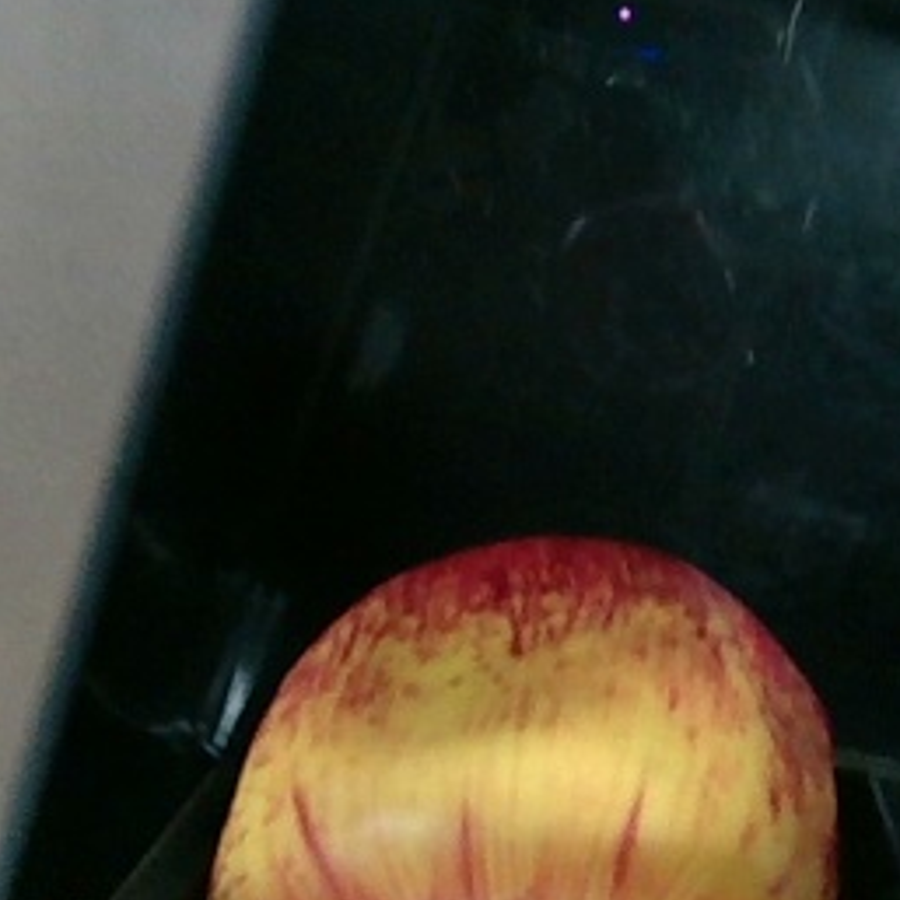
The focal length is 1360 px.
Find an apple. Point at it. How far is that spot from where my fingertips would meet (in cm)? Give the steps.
Where the fingertips would meet: pixel (538, 878), depth ≈ 16.4 cm
Apple: pixel (523, 891), depth ≈ 12.0 cm
Forward = object depth − fingertip depth = 12.0 − 16.4 = -4.4 cm
Right of the fingertips ≈ 0.1 cm
Down from the fingertips ≈ -1.6 cm
Straight-line distance = √(forward² + right² + down²) = √((-4.4)² + 0.1² + (-1.6)²) = 4.7 cm
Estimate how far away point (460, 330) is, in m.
0.298
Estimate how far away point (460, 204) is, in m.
0.290
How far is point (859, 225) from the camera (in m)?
0.288
